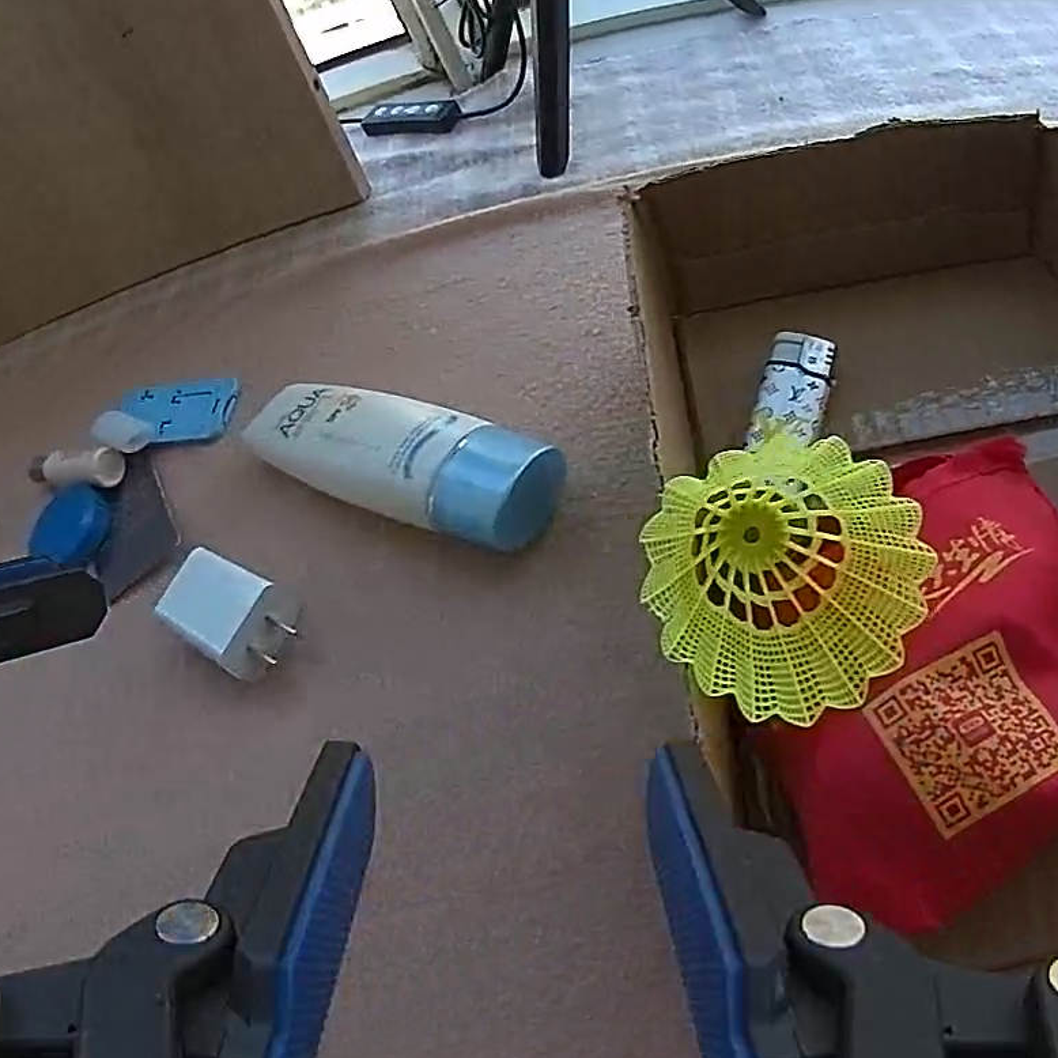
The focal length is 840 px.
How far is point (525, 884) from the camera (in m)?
0.229
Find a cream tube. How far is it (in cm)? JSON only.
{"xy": [416, 461], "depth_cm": 28.4}
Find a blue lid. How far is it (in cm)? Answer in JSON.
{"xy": [499, 486], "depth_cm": 26.7}
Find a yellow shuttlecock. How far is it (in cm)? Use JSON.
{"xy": [763, 584], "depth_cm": 20.6}
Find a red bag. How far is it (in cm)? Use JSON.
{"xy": [1028, 713], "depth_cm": 15.3}
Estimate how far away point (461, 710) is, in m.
0.264
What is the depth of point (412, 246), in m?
0.398
